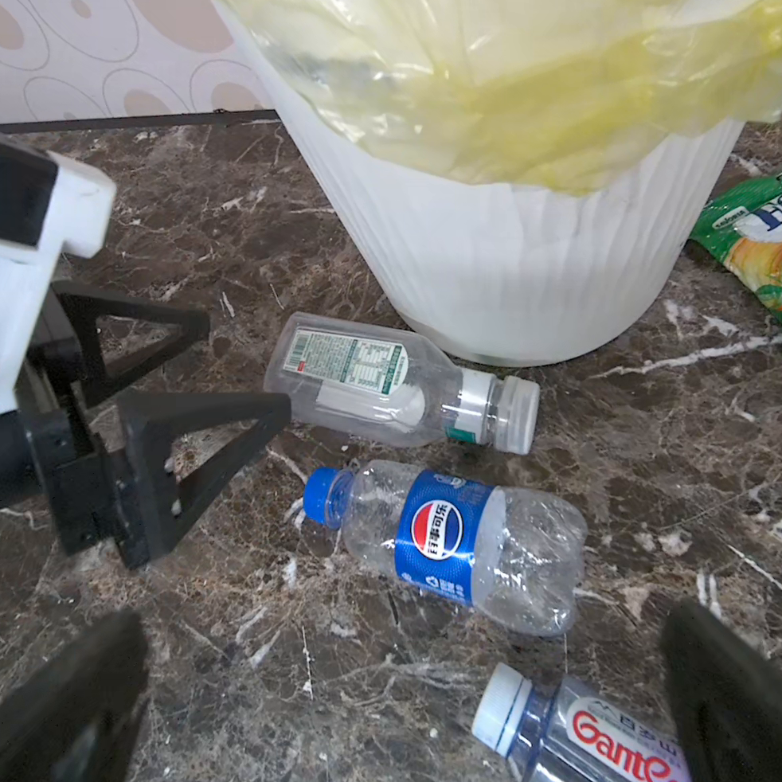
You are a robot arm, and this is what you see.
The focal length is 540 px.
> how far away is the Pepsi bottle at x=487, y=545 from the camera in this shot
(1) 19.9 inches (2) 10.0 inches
2
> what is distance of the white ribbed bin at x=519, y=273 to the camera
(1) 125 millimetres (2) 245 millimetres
2
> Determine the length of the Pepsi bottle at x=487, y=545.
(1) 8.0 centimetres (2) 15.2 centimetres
2
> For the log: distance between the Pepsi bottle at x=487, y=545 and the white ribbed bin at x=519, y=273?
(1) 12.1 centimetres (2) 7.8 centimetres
1
